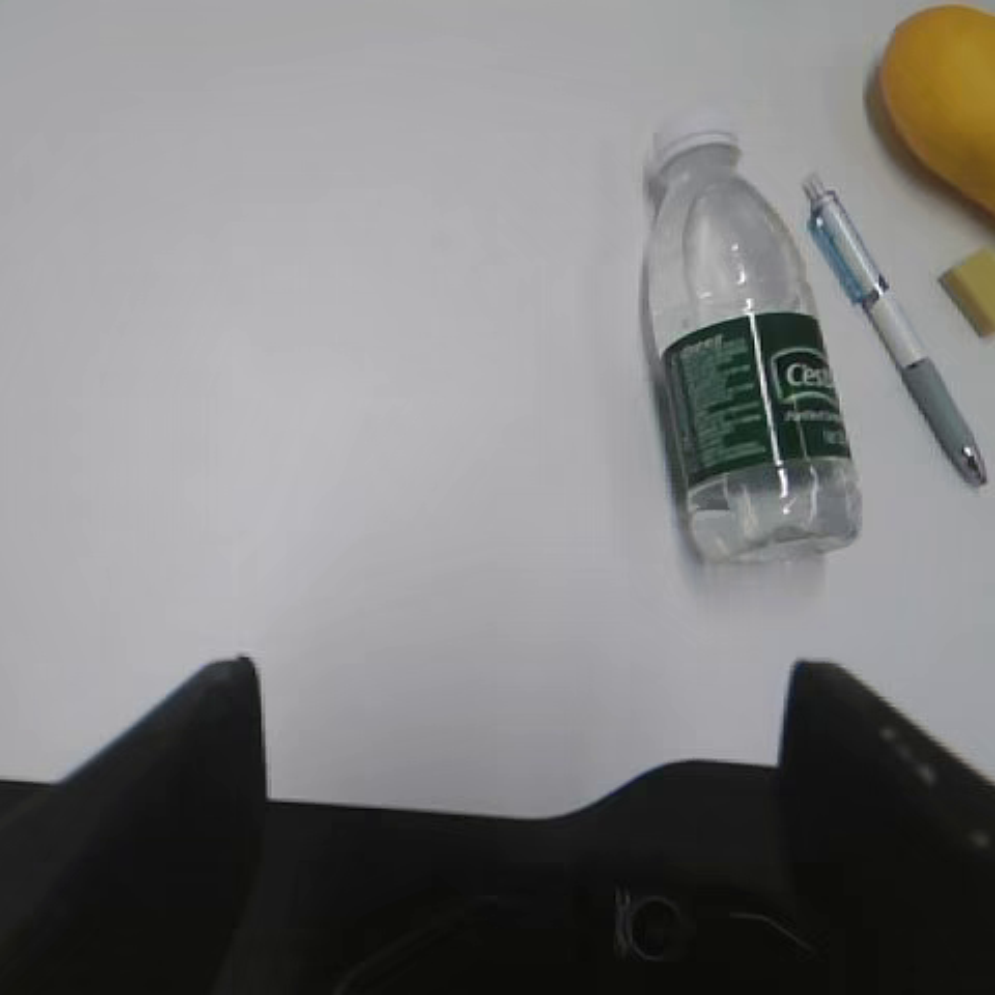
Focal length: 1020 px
I'm trying to aim at the yellow mango — tell me the sideways and up/down shift. A rough figure will do.
Right: 19 cm, then up: 6 cm
L/R offset to the bottle near (757, 434) from the tips? A rough figure will do.
Right: 8 cm
In a straight line, how far is the small yellow eraser block near (979, 285) from the fingertips? A rough figure will do.
About 38 cm
How far ahead, along the approach direction, is the yellow mango from the gripper fingers? A rough figure will do.
About 34 cm
How far back from the lens is the bottle near (757, 434)? A rough figure will do.
About 35 cm
